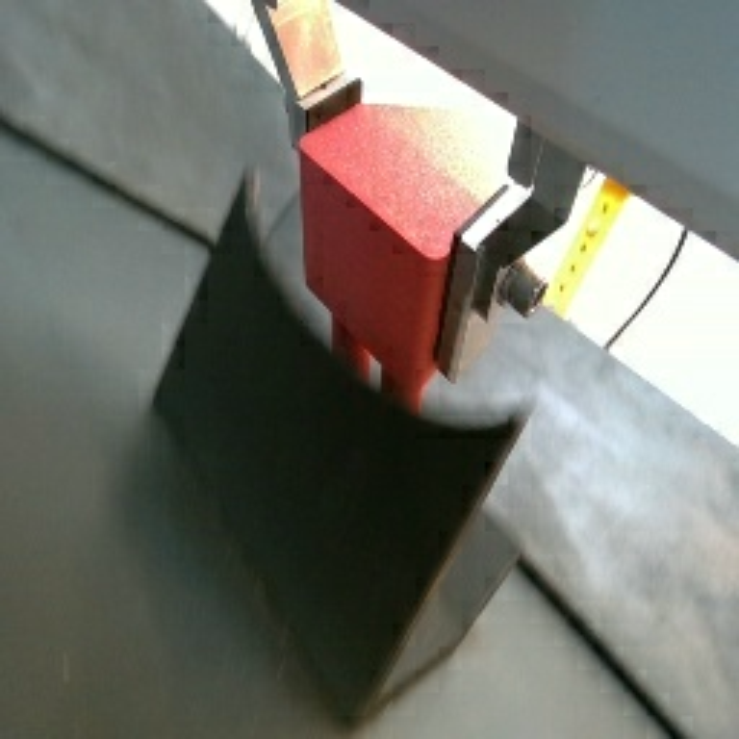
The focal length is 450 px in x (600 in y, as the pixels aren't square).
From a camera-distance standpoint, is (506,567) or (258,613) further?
(506,567)

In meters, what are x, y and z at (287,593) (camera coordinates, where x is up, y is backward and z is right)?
(-0.048, -0.131, -0.021)

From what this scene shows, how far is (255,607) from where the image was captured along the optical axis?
5.04 inches

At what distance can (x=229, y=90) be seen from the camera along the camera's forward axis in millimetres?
490

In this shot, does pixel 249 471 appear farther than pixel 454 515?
Yes

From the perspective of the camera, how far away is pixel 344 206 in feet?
0.40

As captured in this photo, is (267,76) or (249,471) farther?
(267,76)

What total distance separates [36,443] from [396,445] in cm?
9.7

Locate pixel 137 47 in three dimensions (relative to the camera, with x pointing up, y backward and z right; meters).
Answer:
(0.217, -0.398, -0.199)

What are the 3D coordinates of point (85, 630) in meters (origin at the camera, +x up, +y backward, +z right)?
(-0.040, -0.092, -0.056)

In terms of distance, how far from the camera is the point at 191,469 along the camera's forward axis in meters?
0.16

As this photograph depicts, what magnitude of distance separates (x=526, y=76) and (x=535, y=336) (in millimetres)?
383

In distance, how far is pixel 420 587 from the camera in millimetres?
111

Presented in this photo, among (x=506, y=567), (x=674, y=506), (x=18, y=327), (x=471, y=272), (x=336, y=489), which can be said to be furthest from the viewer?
(x=674, y=506)

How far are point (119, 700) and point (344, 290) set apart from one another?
0.301 ft

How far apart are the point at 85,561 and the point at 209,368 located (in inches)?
2.68

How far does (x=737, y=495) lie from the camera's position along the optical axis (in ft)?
1.09

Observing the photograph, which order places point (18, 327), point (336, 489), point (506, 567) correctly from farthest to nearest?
1. point (506, 567)
2. point (18, 327)
3. point (336, 489)

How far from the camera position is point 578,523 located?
0.32m

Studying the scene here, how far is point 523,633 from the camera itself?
0.759 feet

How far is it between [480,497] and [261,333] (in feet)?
0.27

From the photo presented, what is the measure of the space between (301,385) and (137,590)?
0.194ft

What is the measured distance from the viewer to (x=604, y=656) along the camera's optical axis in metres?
0.28
